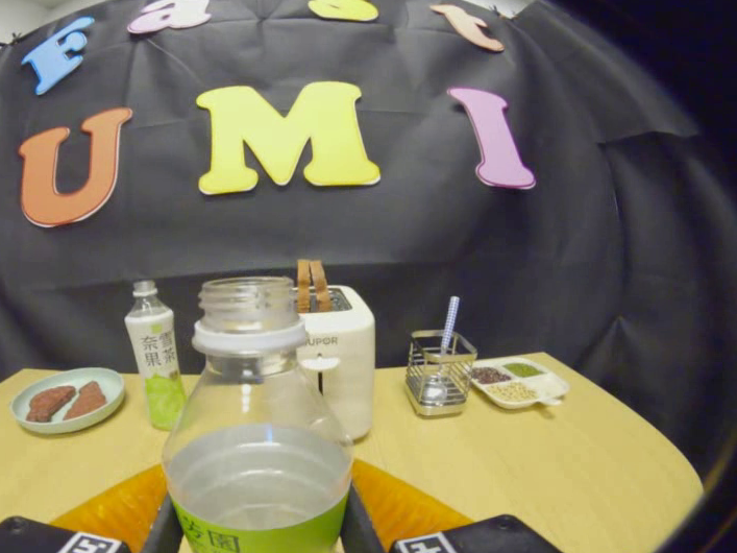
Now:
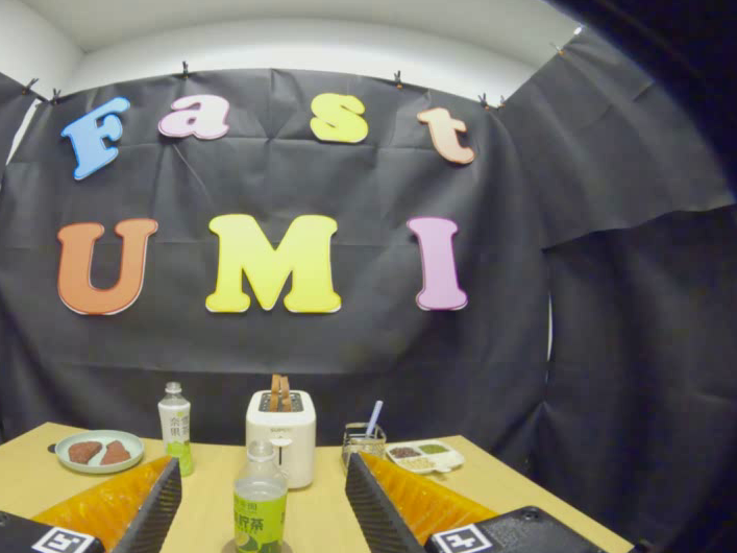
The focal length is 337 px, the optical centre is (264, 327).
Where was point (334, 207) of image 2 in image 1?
[353, 74]
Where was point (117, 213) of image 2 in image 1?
[84, 112]
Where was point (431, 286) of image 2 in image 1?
[490, 159]
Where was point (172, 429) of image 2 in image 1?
[148, 355]
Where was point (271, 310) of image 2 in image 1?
[288, 185]
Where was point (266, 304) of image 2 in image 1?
[280, 177]
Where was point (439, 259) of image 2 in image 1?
[494, 131]
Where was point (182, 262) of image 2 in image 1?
[166, 144]
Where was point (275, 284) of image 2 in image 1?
[290, 154]
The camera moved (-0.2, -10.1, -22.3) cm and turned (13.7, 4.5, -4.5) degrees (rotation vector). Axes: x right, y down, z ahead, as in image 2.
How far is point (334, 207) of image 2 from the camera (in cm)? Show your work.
Match in image 1: (353, 74)
Lens distortion: too large to triangulate
Depth ≈ 86.0 cm
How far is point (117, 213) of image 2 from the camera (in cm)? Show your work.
Match in image 1: (84, 112)
Lens distortion: too large to triangulate
Depth ≈ 84.3 cm
